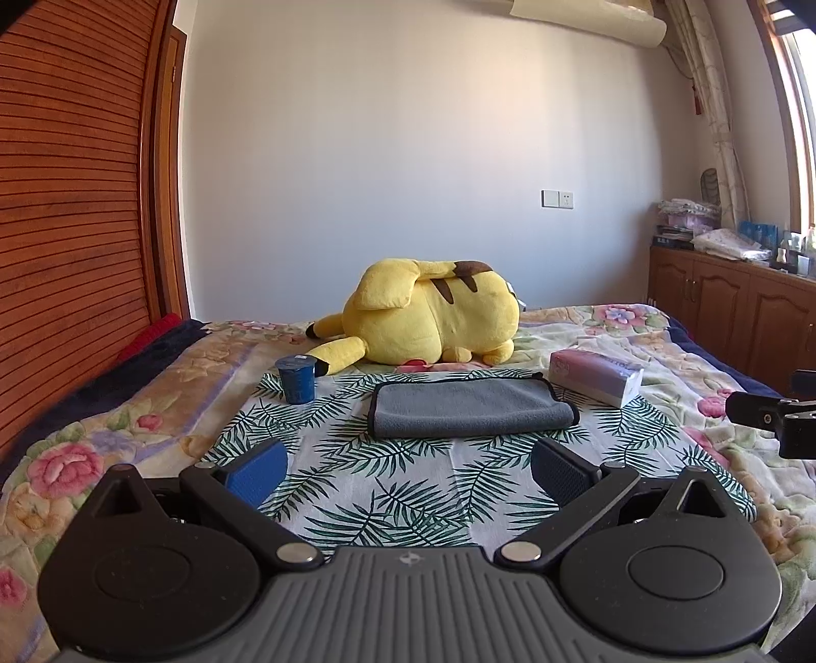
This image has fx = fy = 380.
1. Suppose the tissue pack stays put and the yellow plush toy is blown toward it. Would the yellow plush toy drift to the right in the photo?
Yes.
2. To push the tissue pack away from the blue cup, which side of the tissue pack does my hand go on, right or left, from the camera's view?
Left.
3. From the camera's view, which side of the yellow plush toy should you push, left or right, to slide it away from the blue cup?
Left.
